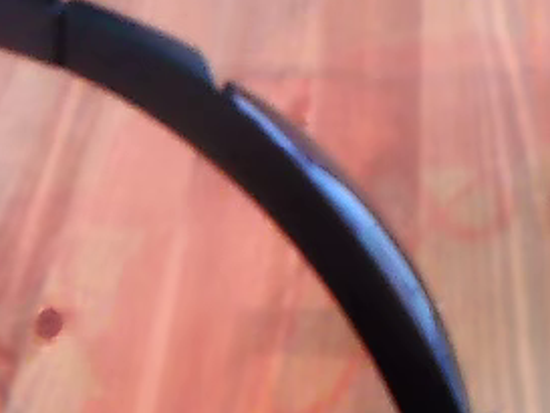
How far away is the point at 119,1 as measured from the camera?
1.500 feet

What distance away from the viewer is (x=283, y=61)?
40.2 centimetres

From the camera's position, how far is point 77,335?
0.333 metres

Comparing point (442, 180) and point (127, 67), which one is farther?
point (442, 180)

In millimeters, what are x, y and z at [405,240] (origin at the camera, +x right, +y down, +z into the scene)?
(47, 12, 324)

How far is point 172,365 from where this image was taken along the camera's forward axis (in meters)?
0.314

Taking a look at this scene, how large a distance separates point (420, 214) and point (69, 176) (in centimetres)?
14.8

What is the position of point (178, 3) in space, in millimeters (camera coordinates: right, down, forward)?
(-45, -96, 447)

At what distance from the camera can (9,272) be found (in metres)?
0.360

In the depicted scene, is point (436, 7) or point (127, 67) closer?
point (127, 67)

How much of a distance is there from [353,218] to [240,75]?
31.4 centimetres

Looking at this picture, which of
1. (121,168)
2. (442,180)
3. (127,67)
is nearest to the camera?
(127,67)

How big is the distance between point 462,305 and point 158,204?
13.0 centimetres

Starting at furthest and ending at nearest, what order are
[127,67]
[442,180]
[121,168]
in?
[121,168], [442,180], [127,67]

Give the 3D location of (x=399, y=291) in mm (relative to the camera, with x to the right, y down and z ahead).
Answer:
(13, 9, 96)

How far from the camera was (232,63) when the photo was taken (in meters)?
0.410

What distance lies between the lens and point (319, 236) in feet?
0.310

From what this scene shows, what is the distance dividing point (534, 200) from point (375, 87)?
0.297ft

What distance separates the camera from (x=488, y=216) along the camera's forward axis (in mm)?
322

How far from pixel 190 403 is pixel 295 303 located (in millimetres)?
49

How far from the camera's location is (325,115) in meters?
0.375

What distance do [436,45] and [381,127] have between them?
51 mm
